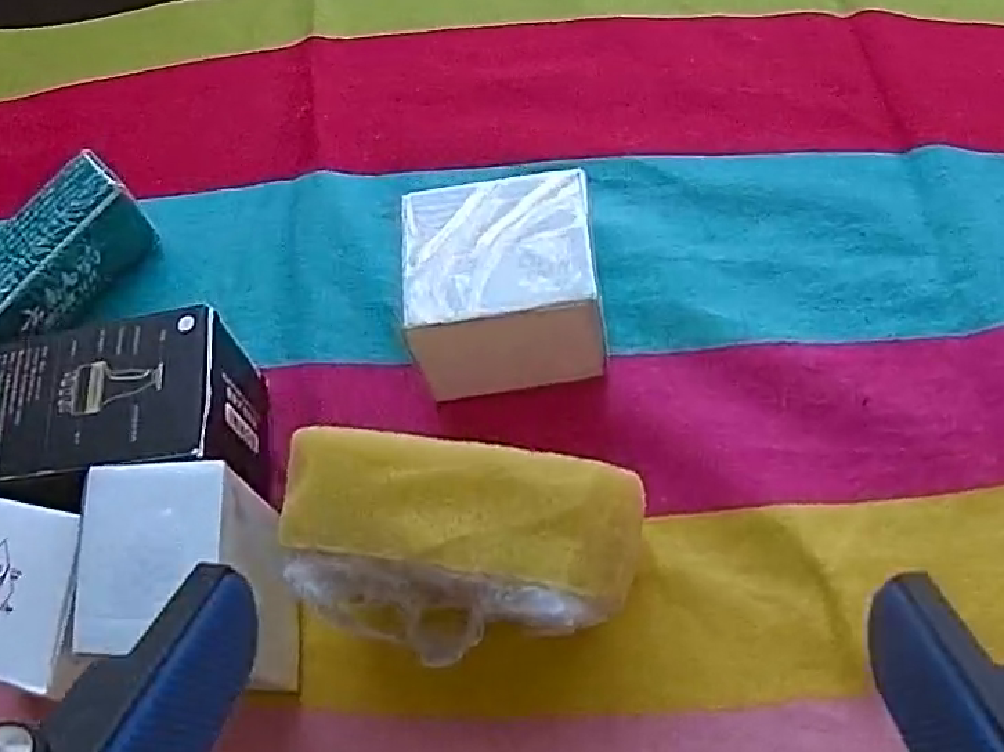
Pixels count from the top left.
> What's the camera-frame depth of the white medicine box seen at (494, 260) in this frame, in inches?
7.3 inches
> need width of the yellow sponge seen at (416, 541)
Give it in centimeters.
6.3 centimeters
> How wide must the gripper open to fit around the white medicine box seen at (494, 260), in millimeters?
42 millimeters
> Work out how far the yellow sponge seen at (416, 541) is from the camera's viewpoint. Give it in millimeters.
140 millimeters
